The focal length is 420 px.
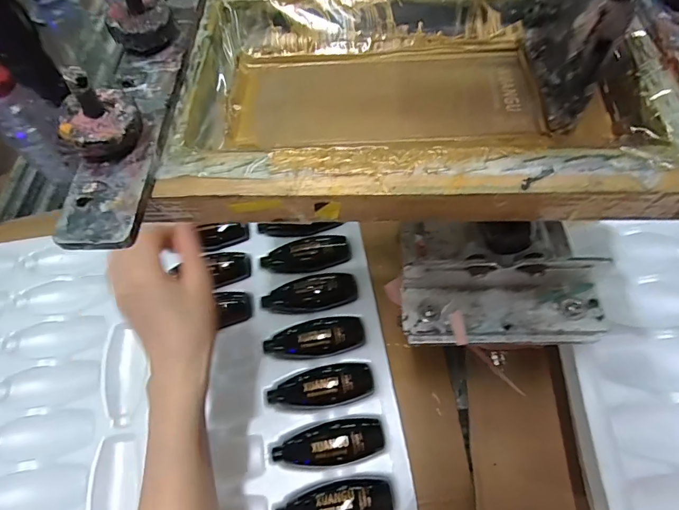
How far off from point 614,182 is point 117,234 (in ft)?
0.647

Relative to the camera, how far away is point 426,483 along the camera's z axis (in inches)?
16.00

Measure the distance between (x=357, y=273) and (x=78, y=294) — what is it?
1.069 ft

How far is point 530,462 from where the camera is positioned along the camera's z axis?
0.396 meters

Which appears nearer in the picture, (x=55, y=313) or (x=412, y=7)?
(x=412, y=7)

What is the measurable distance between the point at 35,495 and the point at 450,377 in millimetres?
416

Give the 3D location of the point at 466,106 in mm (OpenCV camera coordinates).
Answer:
(68, -79, 227)

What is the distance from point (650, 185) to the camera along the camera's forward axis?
0.545 feet

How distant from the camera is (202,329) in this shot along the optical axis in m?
0.311

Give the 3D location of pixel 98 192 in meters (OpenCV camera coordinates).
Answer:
(-0.100, -0.026, 0.177)

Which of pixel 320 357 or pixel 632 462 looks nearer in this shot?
pixel 632 462

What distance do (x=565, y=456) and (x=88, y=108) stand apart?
0.456m

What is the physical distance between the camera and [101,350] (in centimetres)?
46.0

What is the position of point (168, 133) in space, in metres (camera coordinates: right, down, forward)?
(-0.080, -0.057, 0.198)

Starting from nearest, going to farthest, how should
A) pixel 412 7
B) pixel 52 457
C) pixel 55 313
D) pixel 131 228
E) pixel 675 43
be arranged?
pixel 131 228 < pixel 675 43 < pixel 412 7 < pixel 52 457 < pixel 55 313

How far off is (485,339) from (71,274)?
0.474 metres

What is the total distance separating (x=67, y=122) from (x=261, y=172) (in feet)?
0.264

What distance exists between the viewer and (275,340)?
1.470ft

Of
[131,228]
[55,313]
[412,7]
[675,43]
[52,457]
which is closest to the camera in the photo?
[131,228]

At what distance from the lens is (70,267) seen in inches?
20.37

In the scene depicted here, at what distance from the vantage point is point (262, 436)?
40.6 centimetres

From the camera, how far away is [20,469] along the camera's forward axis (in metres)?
0.411

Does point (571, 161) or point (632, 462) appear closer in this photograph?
point (571, 161)
